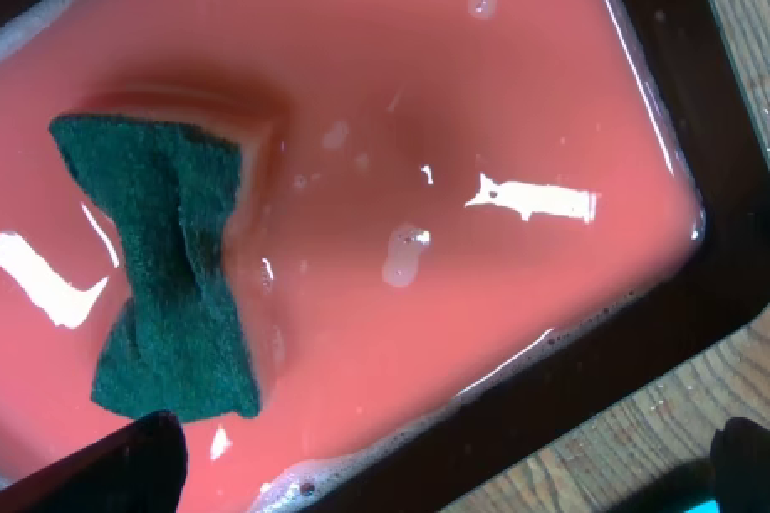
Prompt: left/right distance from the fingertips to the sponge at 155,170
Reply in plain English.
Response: In the left-right direction, the sponge at 155,170 is displaced from the claw by 7.4 cm left.

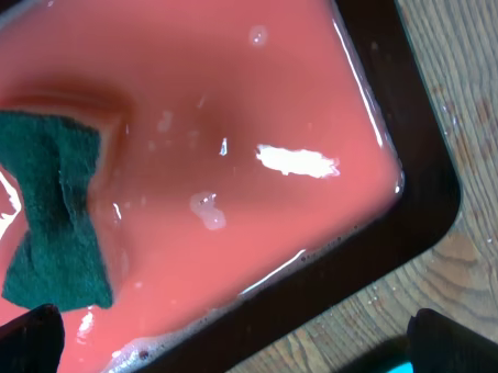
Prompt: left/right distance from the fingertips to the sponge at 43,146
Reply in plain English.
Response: In the left-right direction, the sponge at 43,146 is displaced from the claw by 7.4 cm left.

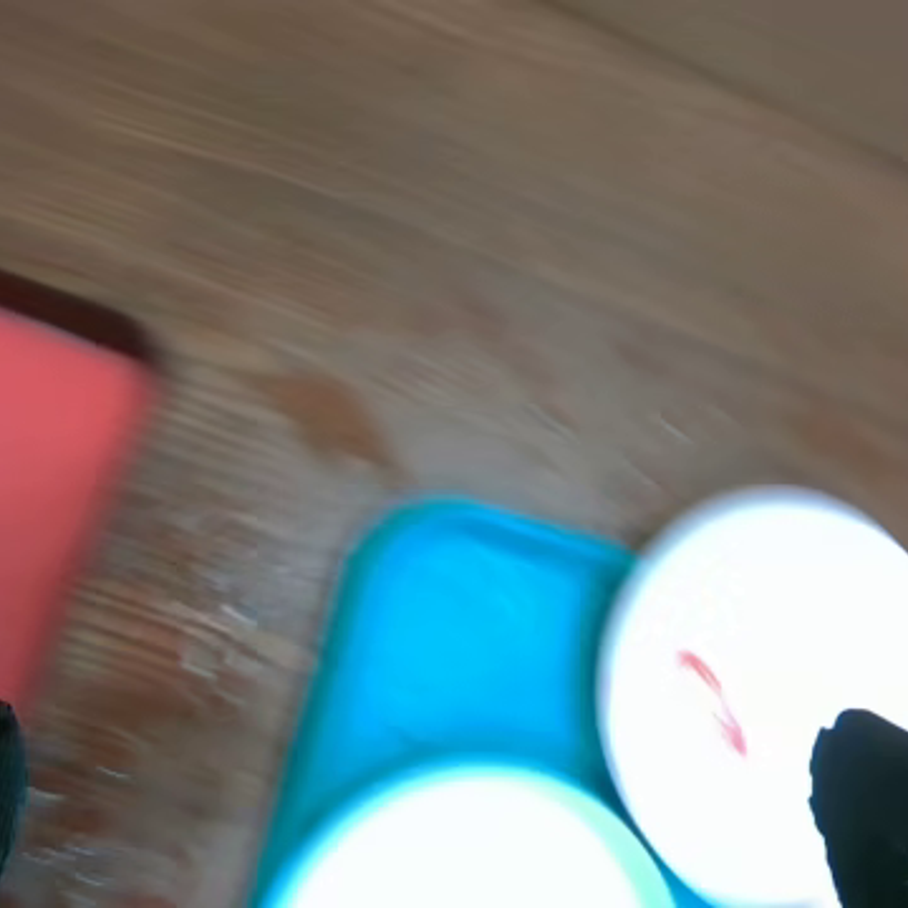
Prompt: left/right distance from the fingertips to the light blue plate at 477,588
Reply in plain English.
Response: In the left-right direction, the light blue plate at 477,588 is displaced from the claw by 2.6 cm right.

